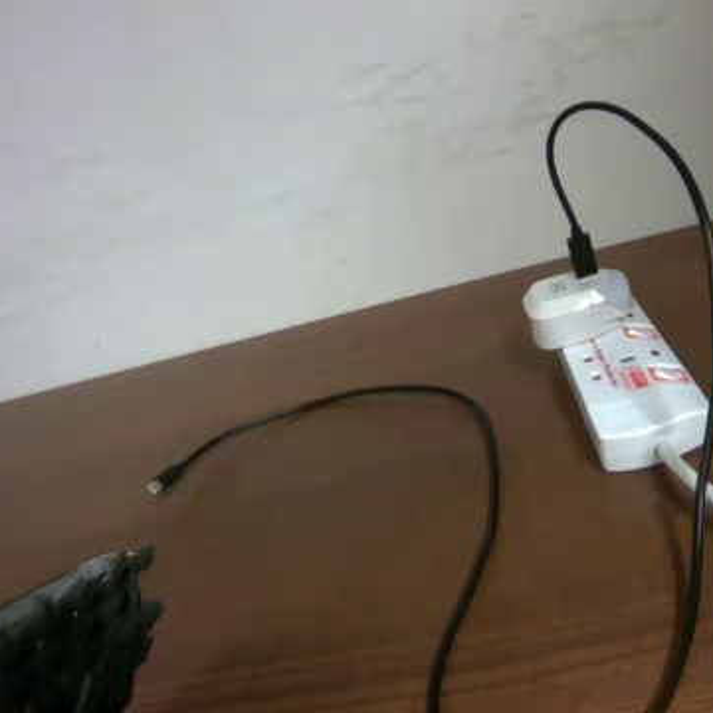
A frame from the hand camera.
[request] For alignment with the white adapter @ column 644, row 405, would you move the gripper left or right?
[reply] right
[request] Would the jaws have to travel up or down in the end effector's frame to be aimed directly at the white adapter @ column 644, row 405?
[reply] down
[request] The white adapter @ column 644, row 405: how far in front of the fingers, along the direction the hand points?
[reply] 24.1 centimeters
